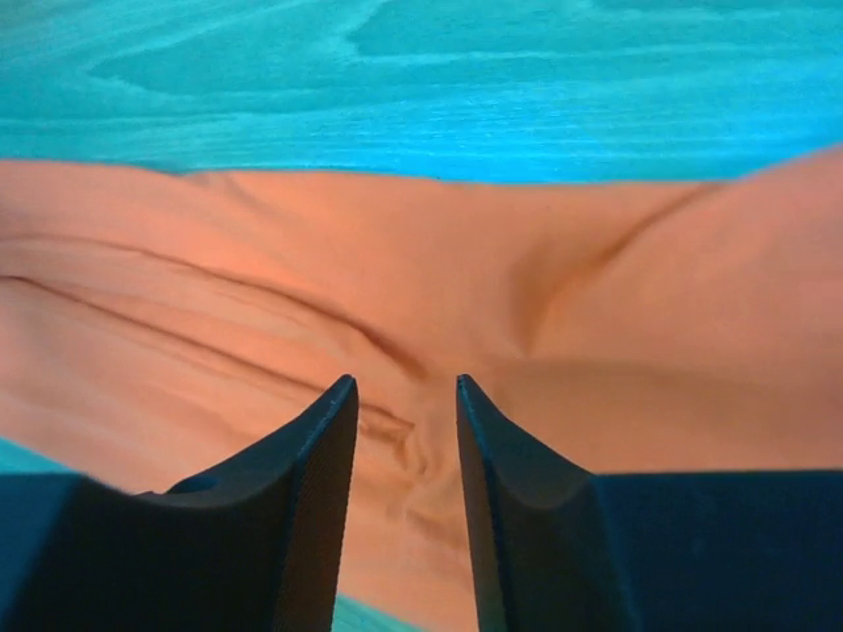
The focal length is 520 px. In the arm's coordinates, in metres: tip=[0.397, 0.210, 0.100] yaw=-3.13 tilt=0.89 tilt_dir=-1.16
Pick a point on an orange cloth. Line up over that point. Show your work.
Orange cloth: pixel (653, 325)
Spot straight below the gripper: (479, 357)
Error right in the image ≈ 0.064 m
Error up in the image ≈ 0.014 m
Image right, in the arm's axes = (cos(yaw), sin(yaw)) = (cos(-3.13), sin(-3.13)) = (-1.000, -0.012)
Image up, in the arm's axes = (-sin(yaw), cos(yaw)) = (0.012, -1.000)
Move = error right × image right + error up × image up = 0.064 × (-1.000, -0.012) + 0.014 × (0.012, -1.000) = (-0.064, -0.015) m
Target = tip + move = (0.397, 0.210) + (-0.064, -0.015) = (0.333, 0.195) m
Length of the move = √((-0.064)² + (-0.015)²) = 0.066 m
Already lined up (within 0.02 m)? 0.066 ≥ 0.02, so no
